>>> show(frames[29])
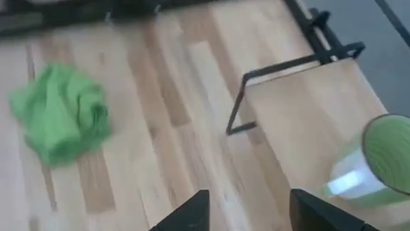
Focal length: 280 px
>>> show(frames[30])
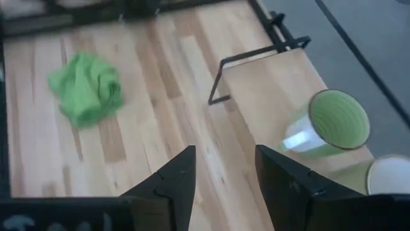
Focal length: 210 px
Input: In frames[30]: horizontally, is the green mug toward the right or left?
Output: Right.
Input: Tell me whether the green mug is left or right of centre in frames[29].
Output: Right.
